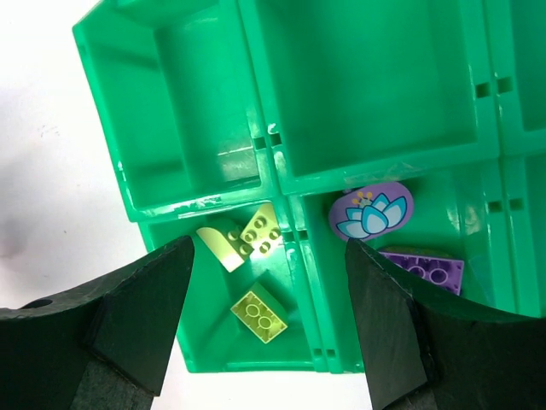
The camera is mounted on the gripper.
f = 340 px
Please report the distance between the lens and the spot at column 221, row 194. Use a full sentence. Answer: The spot at column 221, row 194 appears at a camera distance of 22 cm.
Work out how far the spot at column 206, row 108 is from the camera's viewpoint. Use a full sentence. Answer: The distance from the camera to the spot at column 206, row 108 is 29 cm.
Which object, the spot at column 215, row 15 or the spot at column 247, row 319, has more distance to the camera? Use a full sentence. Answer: For the spot at column 215, row 15 versus the spot at column 247, row 319, the deeper object is the spot at column 247, row 319.
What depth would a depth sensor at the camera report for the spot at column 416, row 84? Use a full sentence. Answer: The spot at column 416, row 84 sits 24 cm from the camera.
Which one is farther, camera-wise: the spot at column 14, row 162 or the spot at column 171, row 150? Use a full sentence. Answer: Of the spot at column 14, row 162 and the spot at column 171, row 150, the more distant from the viewpoint is the spot at column 14, row 162.
